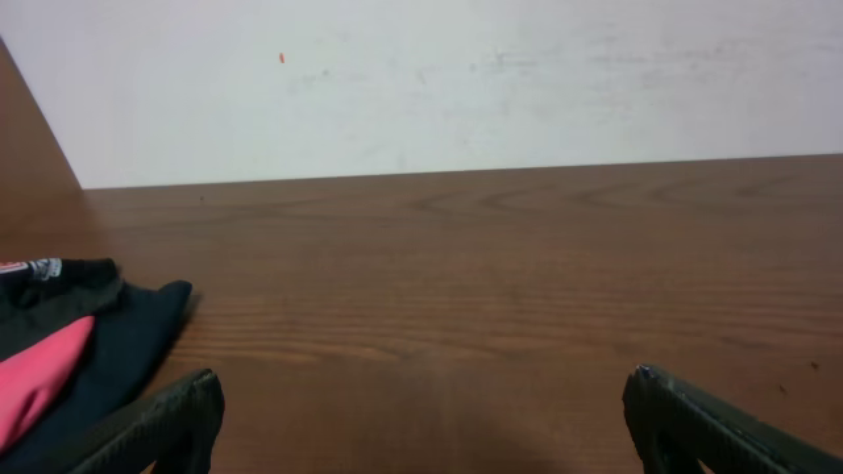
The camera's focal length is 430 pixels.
Input: Relative to my fingertips, how far to the side is the black fabric at (136, 328)?
Options: 22cm left | 22cm right
Output: 22cm left
Input: Quick check: fingertips to the black fabric at (136, 328), along the approach axis, how far?
Options: 38cm | 9cm | 19cm | 5cm
Output: 19cm
